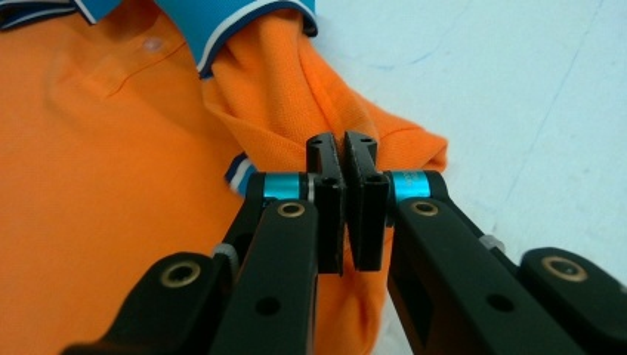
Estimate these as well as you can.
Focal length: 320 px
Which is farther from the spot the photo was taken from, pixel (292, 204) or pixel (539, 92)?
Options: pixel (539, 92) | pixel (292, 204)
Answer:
pixel (539, 92)
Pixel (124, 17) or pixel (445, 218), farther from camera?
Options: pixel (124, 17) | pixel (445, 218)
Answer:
pixel (124, 17)
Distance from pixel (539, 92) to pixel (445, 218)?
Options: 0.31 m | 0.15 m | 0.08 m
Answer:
0.15 m
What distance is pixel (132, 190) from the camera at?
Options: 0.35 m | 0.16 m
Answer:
0.16 m
